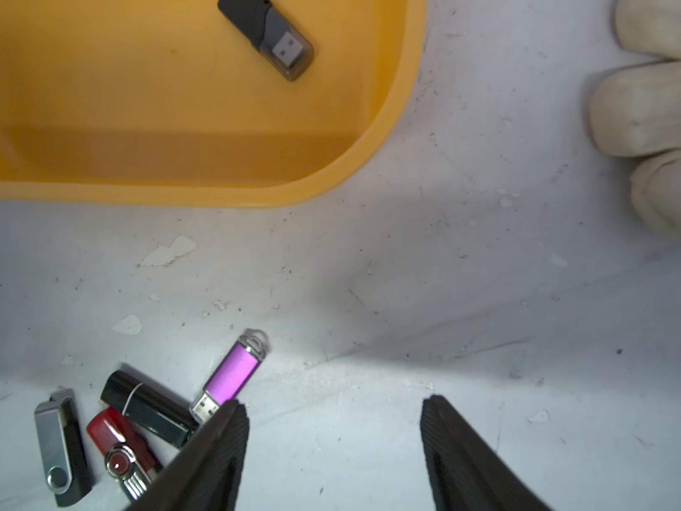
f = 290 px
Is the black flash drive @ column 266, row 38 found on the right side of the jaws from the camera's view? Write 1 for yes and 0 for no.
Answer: 0
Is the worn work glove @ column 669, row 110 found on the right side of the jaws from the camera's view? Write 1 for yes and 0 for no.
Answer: 1
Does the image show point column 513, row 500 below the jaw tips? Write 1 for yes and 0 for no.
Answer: 1
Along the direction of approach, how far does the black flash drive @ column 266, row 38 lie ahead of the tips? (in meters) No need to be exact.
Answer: Approximately 0.11 meters
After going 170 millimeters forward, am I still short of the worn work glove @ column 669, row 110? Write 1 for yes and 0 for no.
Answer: 0
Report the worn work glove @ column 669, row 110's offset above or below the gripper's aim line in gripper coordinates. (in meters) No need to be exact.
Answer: Up by 0.08 meters
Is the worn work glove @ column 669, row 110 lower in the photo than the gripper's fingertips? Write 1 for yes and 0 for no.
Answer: 0
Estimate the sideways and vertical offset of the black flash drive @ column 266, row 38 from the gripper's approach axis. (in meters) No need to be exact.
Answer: Left by 0.03 meters; up by 0.11 meters
